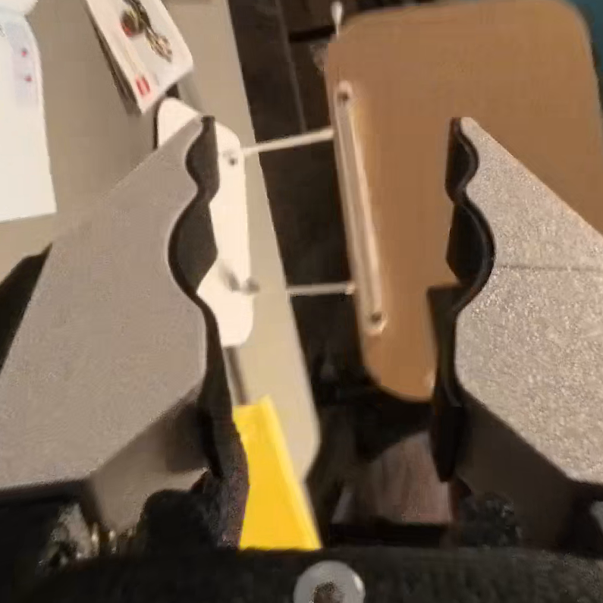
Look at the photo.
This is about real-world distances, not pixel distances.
spatial distance the spot at pixel (4, 306) to the spot at pixel (171, 56): 19.6 inches
the spot at pixel (275, 592) z-depth: 2.2 inches
sensor-to-spot at pixel (171, 56) distance: 20.7 inches
distance between the spot at pixel (288, 532) and the spot at pixel (275, 592): 18.9 inches
closer to camera (the spot at pixel (4, 306) vs the spot at pixel (288, 532)): the spot at pixel (4, 306)
the spot at pixel (487, 439) depth (from camera): 2.9 inches
